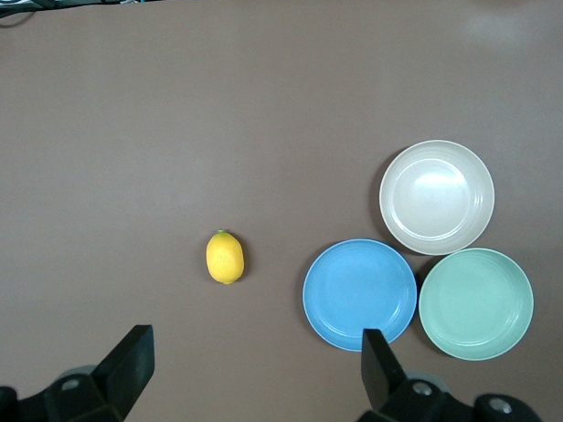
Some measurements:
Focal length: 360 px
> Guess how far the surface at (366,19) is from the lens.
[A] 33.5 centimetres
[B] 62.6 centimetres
[B]
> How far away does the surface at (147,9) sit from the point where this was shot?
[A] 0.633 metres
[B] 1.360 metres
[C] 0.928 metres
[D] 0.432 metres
[A]
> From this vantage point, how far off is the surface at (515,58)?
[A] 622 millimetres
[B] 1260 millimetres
[A]
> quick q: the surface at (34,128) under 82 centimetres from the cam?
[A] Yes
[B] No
[A]
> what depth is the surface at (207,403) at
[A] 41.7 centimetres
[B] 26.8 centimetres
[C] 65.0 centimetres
[C]
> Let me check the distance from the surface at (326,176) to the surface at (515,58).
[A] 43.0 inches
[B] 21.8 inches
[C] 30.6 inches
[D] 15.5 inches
[D]
